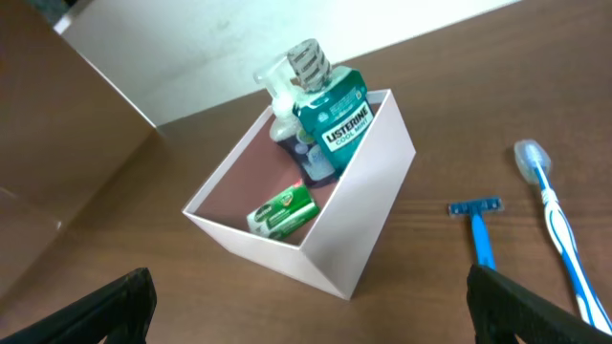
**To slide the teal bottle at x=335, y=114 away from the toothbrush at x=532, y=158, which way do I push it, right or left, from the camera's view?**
left

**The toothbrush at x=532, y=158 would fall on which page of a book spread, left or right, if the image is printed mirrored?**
left

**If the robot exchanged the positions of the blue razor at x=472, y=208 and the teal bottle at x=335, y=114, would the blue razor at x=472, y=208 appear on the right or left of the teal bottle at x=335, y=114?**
left

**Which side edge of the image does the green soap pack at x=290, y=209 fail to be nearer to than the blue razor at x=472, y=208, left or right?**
right

